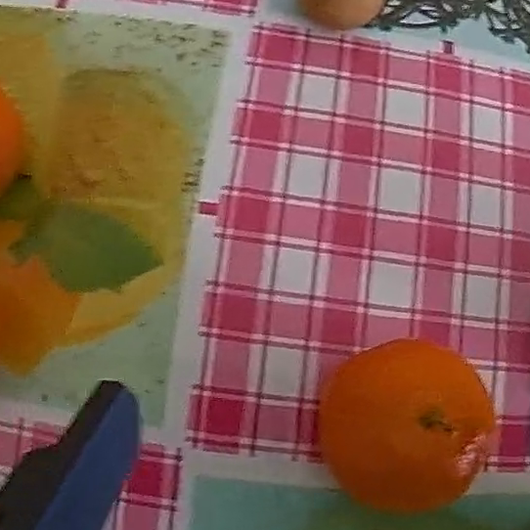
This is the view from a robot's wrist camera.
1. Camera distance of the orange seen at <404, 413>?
0.117 m
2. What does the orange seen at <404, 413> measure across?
0.037 m
